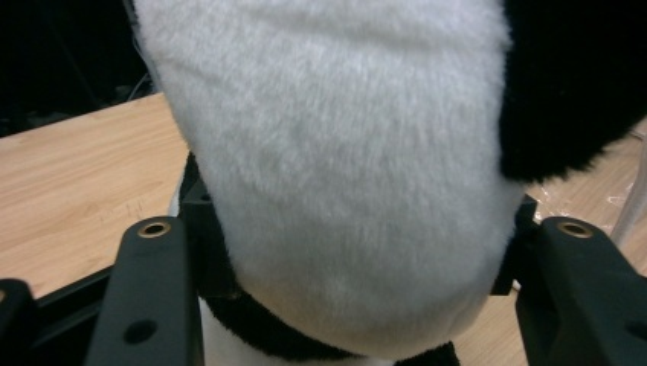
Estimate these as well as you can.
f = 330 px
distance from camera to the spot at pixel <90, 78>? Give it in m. I'd estimate 1.696 metres.
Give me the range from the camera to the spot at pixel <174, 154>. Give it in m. Depth: 0.323 metres.
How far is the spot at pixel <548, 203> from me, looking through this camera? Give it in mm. 254 millimetres from the camera.
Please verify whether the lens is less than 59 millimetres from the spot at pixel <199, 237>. No.
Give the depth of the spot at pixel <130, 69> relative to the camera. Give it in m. The spot at pixel <130, 69> sits about 1.782 metres away.
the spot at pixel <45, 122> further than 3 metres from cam No.
